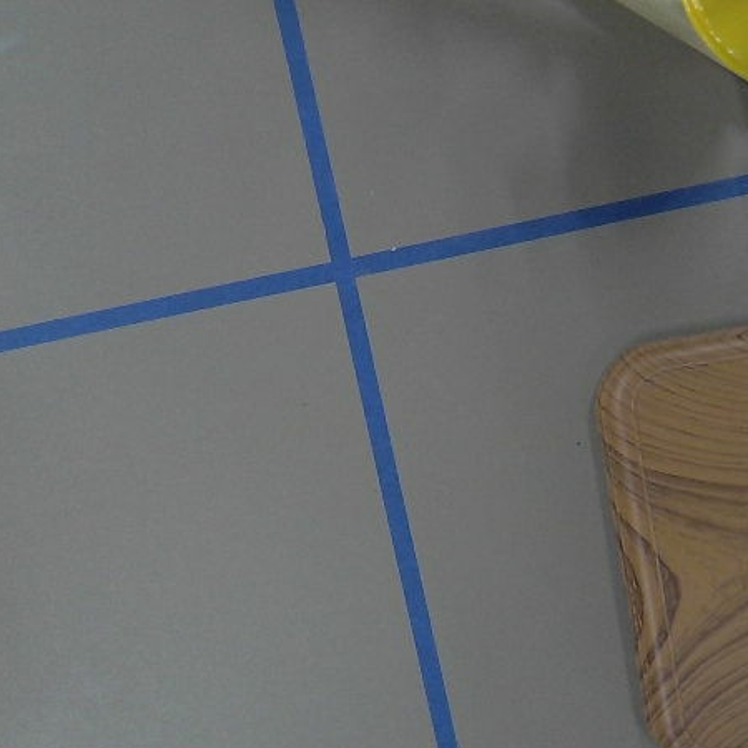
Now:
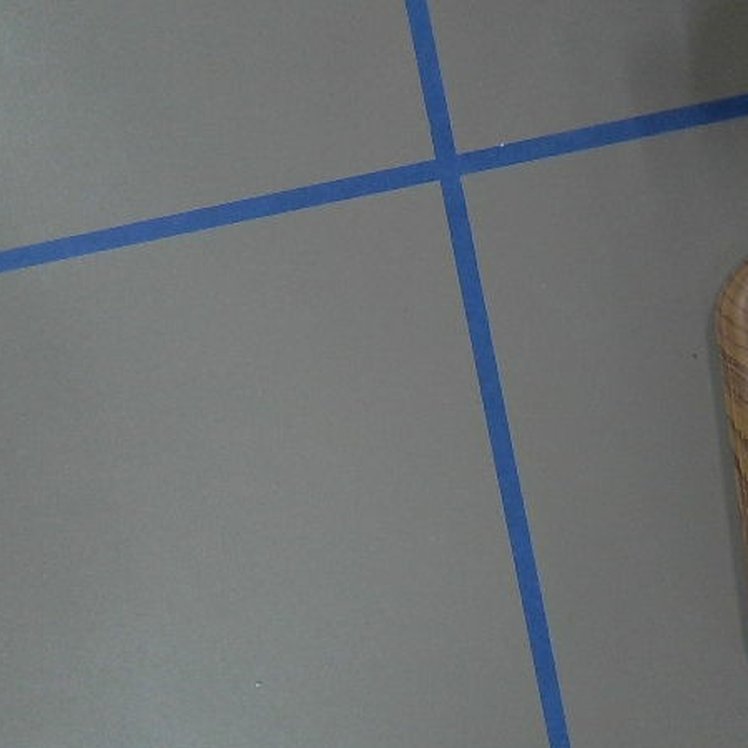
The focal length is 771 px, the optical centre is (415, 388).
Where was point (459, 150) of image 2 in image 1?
[354, 253]
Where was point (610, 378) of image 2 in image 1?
[501, 466]
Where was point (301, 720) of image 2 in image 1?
out of view
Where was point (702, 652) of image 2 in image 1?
[595, 724]
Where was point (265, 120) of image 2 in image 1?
[165, 225]
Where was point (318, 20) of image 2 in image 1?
[215, 131]
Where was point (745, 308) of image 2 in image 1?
[621, 400]
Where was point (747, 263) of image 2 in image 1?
[622, 358]
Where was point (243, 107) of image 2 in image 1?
[143, 212]
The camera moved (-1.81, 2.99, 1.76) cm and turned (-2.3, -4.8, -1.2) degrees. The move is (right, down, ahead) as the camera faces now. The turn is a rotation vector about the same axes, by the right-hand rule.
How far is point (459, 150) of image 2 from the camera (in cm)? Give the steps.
Match in image 1: (354, 253)
Lens distortion: small
Corrected for the turn = (354, 253) rotated by (2.3, 4.8, 1.2) degrees = (422, 221)
Parallax in y = 221 - 150 = 71 px
Pixels from centre = 221 - 388 = -167 px
Depth = (focal length * move down - pixels from centre * move ahead) / parallax = (771 * 2.99 - (-167) * 1.76) / 71 = (2305.29 - (-293.92)) / 71 = 2599.21 / 71 = 36.6 cm
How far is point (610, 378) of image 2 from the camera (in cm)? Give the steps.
Match in image 1: (501, 466)
Lens distortion: small
Corrected for the turn = (501, 466) rotated by (2.3, 4.8, 1.2) degrees = (565, 438)
Parallax in y = 438 - 378 = 60 px
Pixels from centre = 438 - 388 = 50 px
Depth = (focal length * move down - pixels from centre * move ahead) / parallax = (771 * 2.99 - 50 * 1.76) / 60 = (2305.29 - 88) / 60 = 2217.29 / 60 = 37.0 cm
